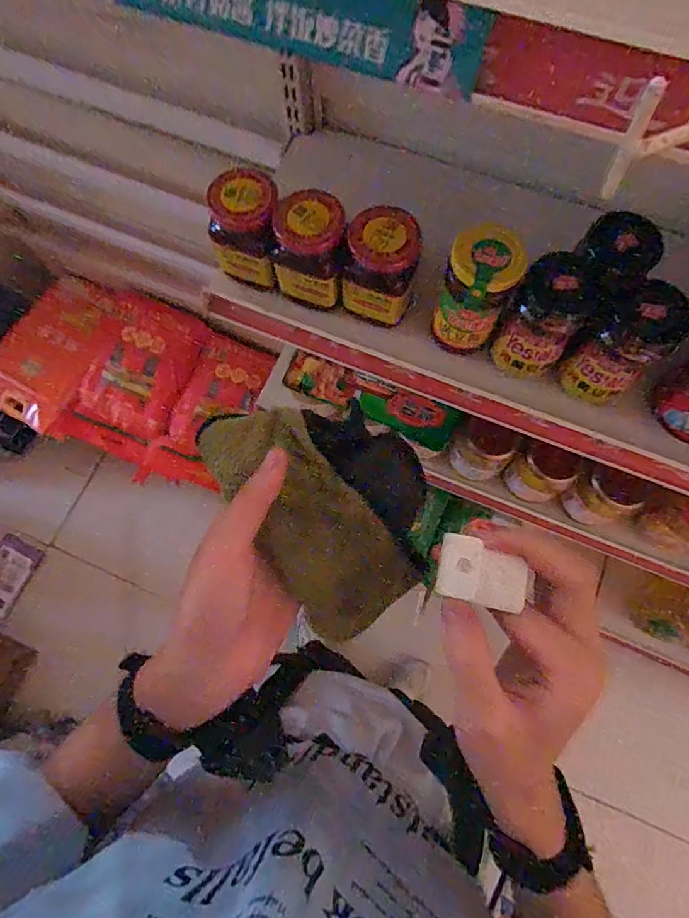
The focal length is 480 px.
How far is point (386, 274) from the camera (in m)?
0.45
